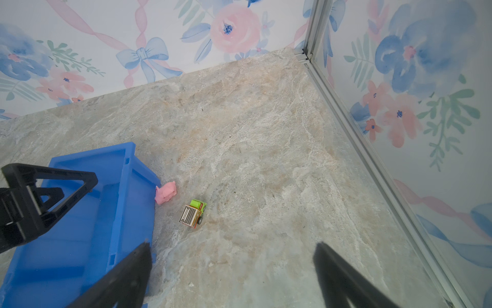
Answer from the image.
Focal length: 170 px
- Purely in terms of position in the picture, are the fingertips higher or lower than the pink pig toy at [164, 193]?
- The fingertips are lower in the picture.
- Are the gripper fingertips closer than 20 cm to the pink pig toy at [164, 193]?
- No.
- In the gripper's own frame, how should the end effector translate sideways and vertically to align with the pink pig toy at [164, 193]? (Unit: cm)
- The sideways and vertical offset from the gripper's axis to the pink pig toy at [164, 193] is 13.5 cm left and 13.5 cm down.
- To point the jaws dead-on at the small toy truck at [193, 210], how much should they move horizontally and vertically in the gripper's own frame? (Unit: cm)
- It's 7.0 cm left and 14.1 cm down in the gripper's frame.
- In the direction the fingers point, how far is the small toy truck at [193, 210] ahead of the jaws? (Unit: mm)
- Something like 177 mm.
